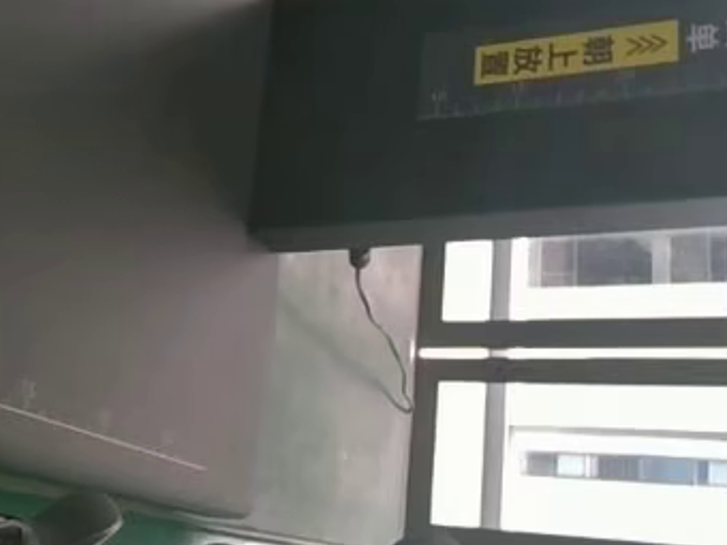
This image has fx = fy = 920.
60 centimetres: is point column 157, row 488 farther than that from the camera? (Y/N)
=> N.
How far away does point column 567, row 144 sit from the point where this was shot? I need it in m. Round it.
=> Depth: 0.47 metres.
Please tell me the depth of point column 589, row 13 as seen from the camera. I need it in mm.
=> Somewhere near 481 millimetres.
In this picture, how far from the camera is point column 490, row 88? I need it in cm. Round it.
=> Maybe 49 centimetres.
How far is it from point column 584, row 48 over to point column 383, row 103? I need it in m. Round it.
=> About 0.10 metres.
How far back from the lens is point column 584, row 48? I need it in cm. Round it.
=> The depth is 48 centimetres.
